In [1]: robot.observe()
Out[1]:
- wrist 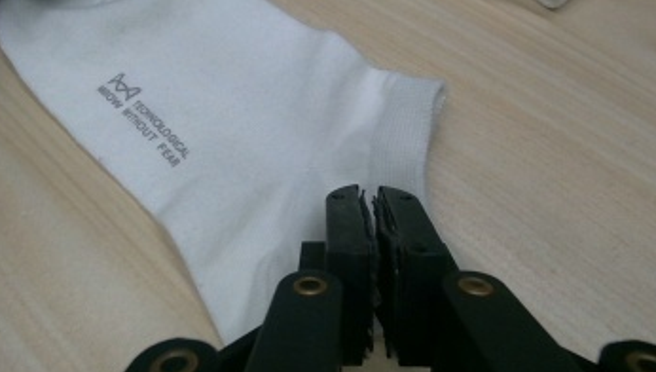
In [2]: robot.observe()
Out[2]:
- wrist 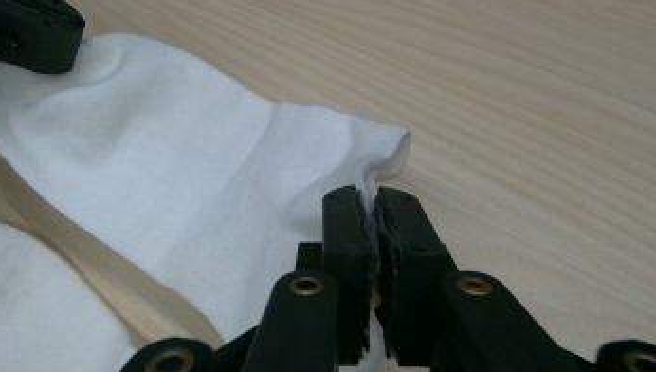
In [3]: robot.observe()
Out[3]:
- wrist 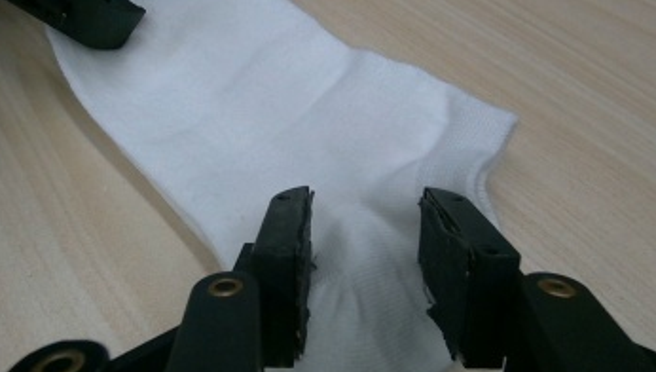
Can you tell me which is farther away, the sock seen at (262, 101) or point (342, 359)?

The sock seen at (262, 101)

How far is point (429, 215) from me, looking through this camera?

8.8 cm

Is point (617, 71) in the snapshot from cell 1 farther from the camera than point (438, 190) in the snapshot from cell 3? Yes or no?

Yes

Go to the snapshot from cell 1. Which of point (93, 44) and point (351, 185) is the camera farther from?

Point (93, 44)

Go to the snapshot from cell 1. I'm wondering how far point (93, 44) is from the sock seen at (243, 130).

6.6 cm

